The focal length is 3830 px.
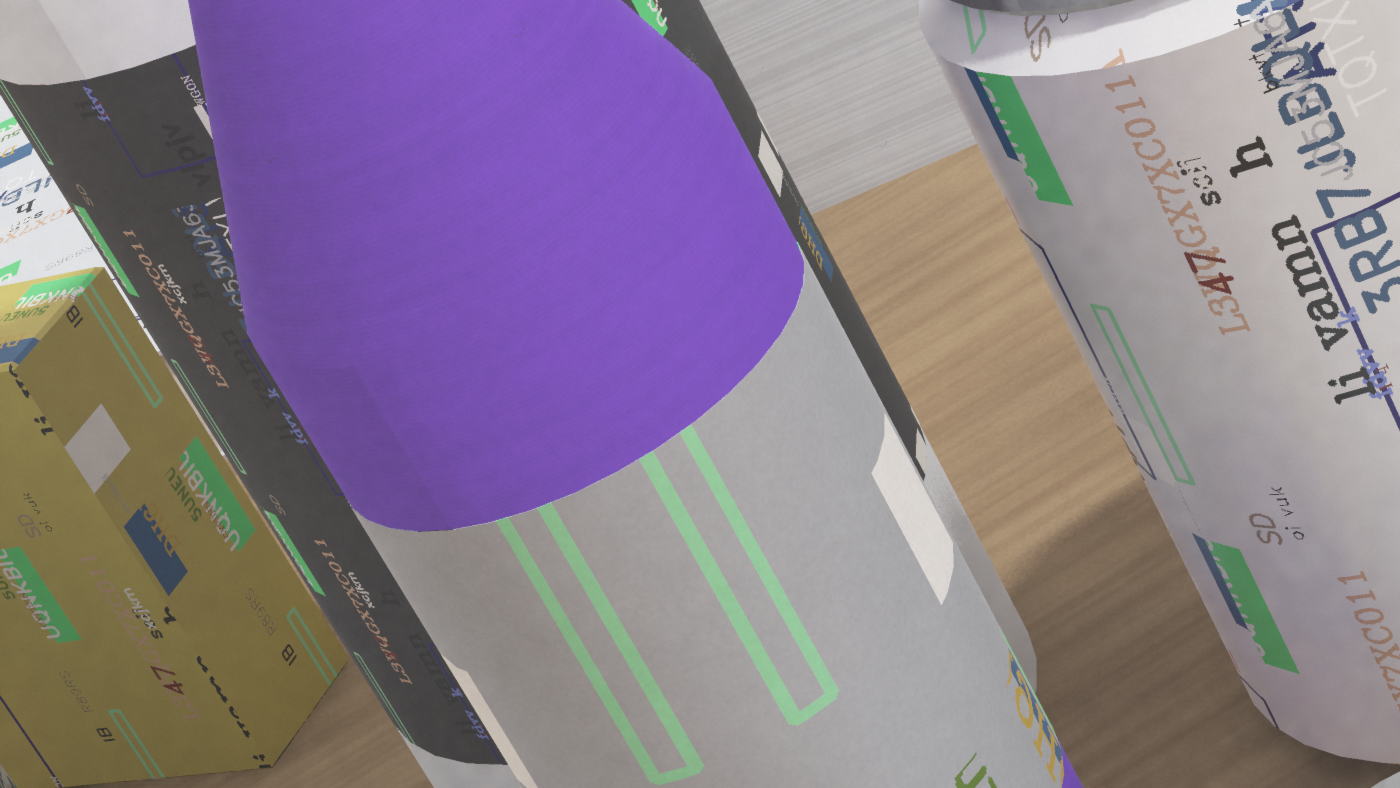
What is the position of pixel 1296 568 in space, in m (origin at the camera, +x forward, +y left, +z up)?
(0.483, -0.075, -0.022)

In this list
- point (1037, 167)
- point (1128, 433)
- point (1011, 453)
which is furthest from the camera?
point (1011, 453)

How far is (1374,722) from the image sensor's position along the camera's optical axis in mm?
494

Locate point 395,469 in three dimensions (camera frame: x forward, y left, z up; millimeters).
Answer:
(422, 34, -8)

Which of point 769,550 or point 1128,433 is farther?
point 1128,433

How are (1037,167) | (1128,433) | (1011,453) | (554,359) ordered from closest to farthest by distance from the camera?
(554,359)
(1037,167)
(1128,433)
(1011,453)

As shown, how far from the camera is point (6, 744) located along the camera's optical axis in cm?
67.1

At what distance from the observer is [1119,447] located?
0.606 metres

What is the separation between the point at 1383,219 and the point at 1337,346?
0.018 metres

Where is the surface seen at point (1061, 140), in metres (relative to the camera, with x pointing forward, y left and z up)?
(0.458, -0.043, 0.030)

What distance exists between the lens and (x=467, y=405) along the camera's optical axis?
0.413 m

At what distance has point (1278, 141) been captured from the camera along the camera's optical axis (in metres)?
0.446

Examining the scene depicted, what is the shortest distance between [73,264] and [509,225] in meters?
0.415

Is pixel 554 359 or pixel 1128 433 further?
pixel 1128 433

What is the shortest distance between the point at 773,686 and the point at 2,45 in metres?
0.135

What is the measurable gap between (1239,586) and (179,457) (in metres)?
0.210

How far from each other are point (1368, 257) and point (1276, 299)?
0.040 ft

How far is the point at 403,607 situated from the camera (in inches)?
20.39

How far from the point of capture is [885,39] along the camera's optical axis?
710 mm

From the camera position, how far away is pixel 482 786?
0.537 metres

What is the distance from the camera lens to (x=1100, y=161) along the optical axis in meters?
0.456

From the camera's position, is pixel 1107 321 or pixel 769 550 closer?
pixel 769 550

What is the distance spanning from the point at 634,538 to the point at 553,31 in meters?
0.056
